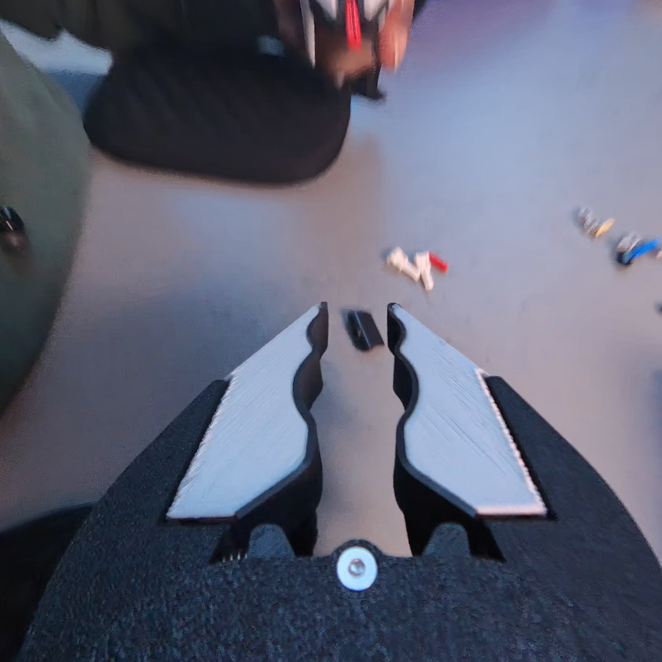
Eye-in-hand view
Between the red pin at pixel 352,19 and the surface at 65,69, the object deeper in the scene is the surface at 65,69.
In this image, the depth of the surface at 531,11 is roughly 32.9cm.
Of the surface at 636,337 and the surface at 471,408, the one with the larger depth is the surface at 636,337.
Between the surface at 143,149 and the surface at 406,349, the one closer to the camera is the surface at 406,349.
The camera sees the surface at 169,357 at a depth of 20.6cm.
The segment joining the red pin at pixel 352,19 and the surface at 636,337 has a length of 21.5cm.
Measured in 3D, the distance from the surface at 471,408 to the surface at 65,69 is 41.8cm.
